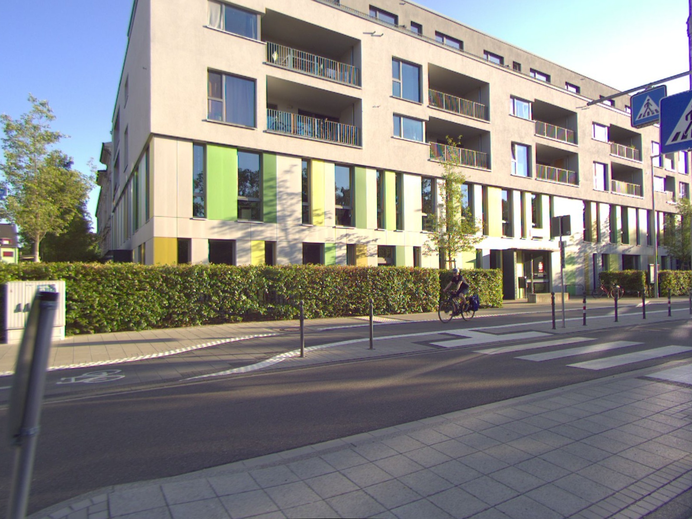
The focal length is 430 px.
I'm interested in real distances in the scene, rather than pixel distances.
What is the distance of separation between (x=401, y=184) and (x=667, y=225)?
26686mm

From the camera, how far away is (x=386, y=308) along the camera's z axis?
17076 mm

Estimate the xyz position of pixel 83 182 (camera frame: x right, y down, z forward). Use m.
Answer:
(-7.80, -2.20, 12.49)

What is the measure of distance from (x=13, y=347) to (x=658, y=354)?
12765 millimetres

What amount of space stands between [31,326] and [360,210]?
46.8ft

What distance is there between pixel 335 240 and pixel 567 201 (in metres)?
19.6

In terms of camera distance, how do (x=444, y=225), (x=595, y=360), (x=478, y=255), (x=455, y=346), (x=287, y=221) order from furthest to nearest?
(x=478, y=255)
(x=444, y=225)
(x=287, y=221)
(x=455, y=346)
(x=595, y=360)

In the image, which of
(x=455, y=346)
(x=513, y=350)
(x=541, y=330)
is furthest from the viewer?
(x=541, y=330)

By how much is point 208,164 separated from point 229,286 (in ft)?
20.7

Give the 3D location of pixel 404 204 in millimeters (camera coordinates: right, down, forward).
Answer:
(3041, -2793, 22511)

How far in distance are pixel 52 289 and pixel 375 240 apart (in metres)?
14.2

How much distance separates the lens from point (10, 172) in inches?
466

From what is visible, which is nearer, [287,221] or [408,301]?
[408,301]

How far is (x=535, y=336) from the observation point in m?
10.5

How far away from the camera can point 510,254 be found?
26049mm

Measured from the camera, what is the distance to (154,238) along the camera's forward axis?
15.9m

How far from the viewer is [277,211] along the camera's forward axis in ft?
61.0

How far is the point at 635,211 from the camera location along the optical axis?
119ft

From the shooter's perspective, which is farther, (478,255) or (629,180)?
(629,180)

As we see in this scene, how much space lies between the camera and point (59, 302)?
33.9 feet

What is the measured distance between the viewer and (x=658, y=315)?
600 inches

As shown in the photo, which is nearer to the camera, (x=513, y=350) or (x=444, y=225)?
(x=513, y=350)

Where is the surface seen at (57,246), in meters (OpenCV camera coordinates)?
(-13.95, -0.59, 20.26)
